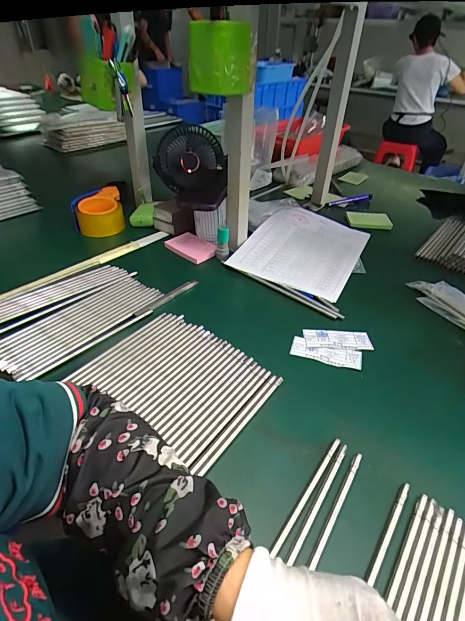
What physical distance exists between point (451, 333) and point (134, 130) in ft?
2.233

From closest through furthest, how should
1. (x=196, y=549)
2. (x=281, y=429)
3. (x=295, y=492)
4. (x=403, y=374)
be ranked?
1. (x=196, y=549)
2. (x=295, y=492)
3. (x=281, y=429)
4. (x=403, y=374)

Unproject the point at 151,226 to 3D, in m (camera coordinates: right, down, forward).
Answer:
(-0.176, -0.182, 0.776)

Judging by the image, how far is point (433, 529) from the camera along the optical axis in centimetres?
32.9

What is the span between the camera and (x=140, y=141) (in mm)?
757

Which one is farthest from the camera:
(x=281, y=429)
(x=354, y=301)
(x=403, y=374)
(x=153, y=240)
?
(x=153, y=240)

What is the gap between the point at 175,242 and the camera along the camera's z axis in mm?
724

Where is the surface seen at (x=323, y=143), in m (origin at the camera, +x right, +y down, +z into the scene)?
(0.208, -0.380, 0.815)

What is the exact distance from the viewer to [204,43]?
0.475 metres

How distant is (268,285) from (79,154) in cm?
103.3

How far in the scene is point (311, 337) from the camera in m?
0.532

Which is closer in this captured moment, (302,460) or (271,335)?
(302,460)

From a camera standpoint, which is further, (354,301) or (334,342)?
(354,301)

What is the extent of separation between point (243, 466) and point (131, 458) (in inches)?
6.21

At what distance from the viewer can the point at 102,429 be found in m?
0.266

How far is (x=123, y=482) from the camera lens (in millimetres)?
241

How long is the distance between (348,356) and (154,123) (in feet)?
4.700

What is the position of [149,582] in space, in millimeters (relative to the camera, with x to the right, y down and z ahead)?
(-47, 155, 203)

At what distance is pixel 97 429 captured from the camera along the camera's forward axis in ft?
0.868

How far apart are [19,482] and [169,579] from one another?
112mm

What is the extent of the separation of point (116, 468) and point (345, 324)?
409mm

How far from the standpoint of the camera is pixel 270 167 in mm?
1028

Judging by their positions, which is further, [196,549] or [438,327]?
[438,327]
